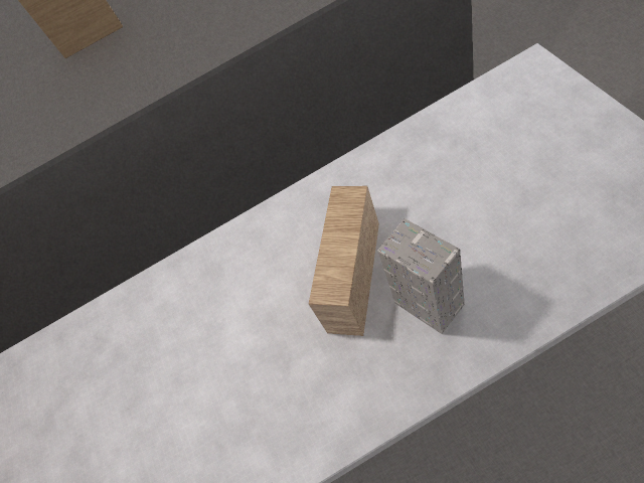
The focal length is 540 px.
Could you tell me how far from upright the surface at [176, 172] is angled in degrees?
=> 0
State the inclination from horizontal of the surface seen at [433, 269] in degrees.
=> 0
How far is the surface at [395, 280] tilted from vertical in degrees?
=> 0
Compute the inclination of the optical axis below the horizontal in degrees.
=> 55
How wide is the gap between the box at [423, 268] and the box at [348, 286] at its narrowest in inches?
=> 1.8
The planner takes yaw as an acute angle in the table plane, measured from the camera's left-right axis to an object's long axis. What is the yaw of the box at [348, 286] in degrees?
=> 80
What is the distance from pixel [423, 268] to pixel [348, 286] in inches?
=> 5.2
